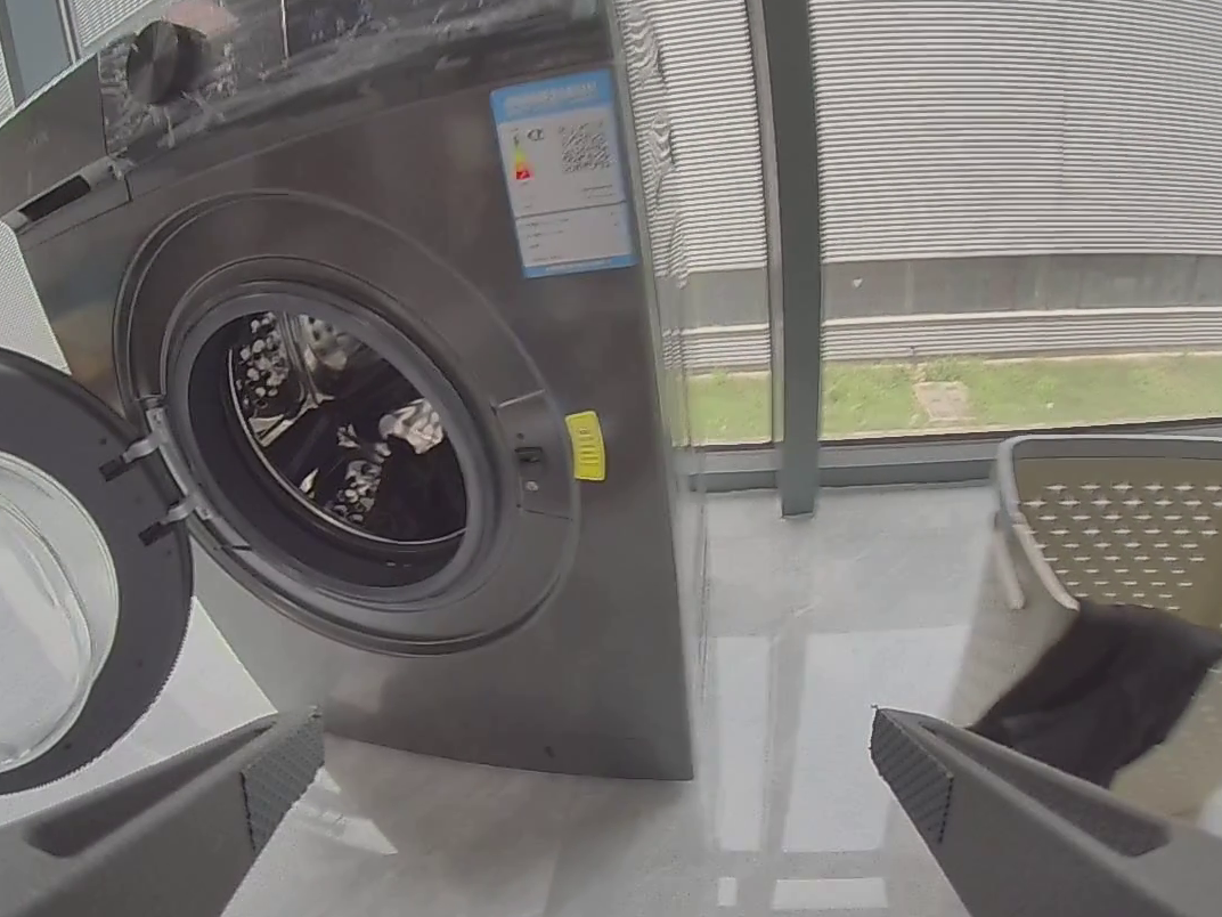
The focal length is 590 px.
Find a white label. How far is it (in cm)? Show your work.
Pixel: (561, 159)
Edges: (550, 78), (576, 272)
Apparent span = √((576 - 550)² + (272 - 78)²) = 196 px
True span ≈ 11.0 cm
Distance = focal length × true span / apparent span = 590 × 11.0 / 196 = 33.1 cm
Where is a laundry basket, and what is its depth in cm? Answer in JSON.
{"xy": [1085, 500], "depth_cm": 52.0}
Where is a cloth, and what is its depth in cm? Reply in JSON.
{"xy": [1062, 724], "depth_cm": 34.0}
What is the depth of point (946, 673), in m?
0.68
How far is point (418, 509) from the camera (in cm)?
63.7
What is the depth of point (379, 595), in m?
0.55
